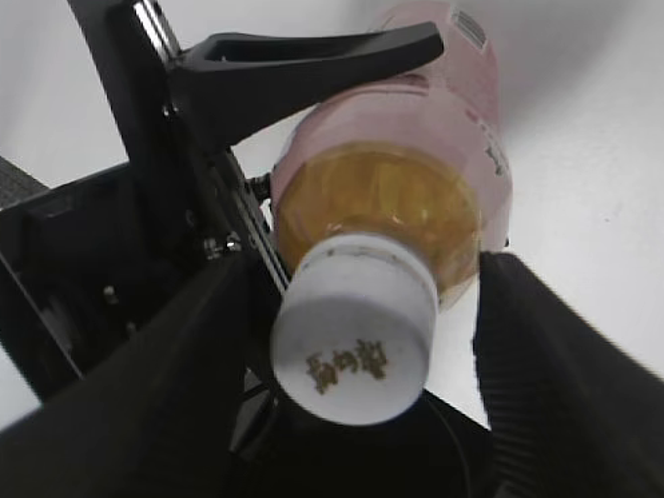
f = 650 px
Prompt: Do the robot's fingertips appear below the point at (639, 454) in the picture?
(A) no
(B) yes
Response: A

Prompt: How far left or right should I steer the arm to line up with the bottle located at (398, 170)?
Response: right: 0.8 cm

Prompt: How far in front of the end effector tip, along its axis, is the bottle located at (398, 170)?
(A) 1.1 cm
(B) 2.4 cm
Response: B

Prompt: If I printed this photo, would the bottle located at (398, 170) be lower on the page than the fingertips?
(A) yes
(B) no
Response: B

